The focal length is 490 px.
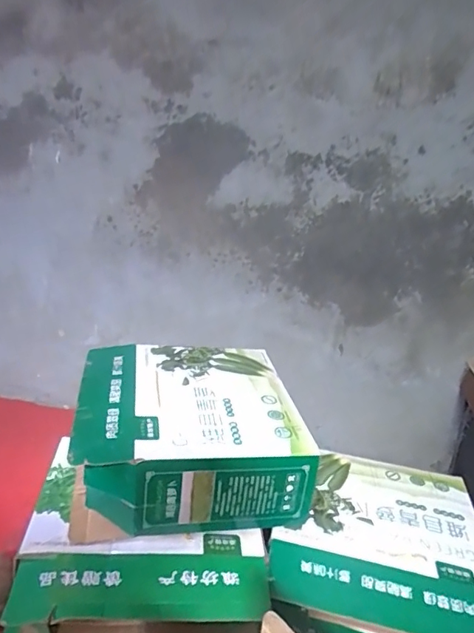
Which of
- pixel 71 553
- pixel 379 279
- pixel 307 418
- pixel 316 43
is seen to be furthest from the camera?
pixel 307 418

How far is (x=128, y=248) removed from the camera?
1.288m

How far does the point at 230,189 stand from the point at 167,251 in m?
0.233

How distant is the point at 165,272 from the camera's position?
1.298 m

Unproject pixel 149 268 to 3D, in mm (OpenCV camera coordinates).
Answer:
(-235, -128, 1306)

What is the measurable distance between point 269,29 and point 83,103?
476 millimetres

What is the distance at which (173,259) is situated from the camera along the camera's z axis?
1279 millimetres

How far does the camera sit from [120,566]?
2.206 feet

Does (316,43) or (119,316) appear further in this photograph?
(119,316)

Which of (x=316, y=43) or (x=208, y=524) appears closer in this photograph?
(x=208, y=524)

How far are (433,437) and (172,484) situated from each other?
0.872m

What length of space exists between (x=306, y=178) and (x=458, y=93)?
363 millimetres

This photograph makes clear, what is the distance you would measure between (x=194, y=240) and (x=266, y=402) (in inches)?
22.75

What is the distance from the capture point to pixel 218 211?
1.220 m

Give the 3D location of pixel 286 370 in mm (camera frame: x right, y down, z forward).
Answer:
(131, 144, 1296)

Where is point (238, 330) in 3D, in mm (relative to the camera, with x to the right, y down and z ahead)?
(3, 39, 1304)

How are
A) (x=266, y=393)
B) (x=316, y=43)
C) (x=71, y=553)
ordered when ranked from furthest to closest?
(x=316, y=43) > (x=266, y=393) > (x=71, y=553)

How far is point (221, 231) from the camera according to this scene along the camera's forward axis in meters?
1.233

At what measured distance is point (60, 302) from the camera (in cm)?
137.1

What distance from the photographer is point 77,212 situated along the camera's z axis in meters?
1.256

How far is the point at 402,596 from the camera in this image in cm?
68.7

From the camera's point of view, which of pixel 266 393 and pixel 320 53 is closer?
pixel 266 393

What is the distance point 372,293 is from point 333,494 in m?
0.534
